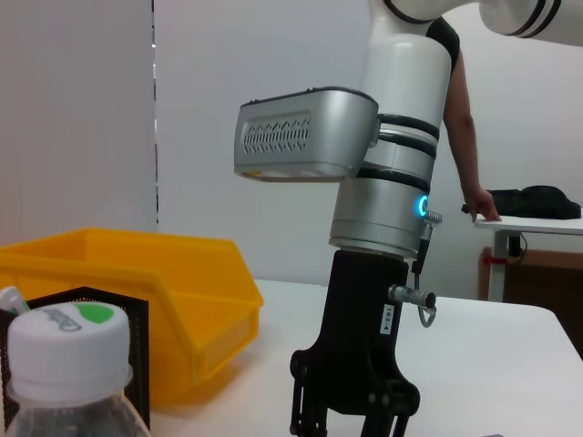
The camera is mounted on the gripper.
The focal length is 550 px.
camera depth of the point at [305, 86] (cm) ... 83
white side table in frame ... YES.
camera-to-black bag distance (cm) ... 209
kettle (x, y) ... Kettle not found.
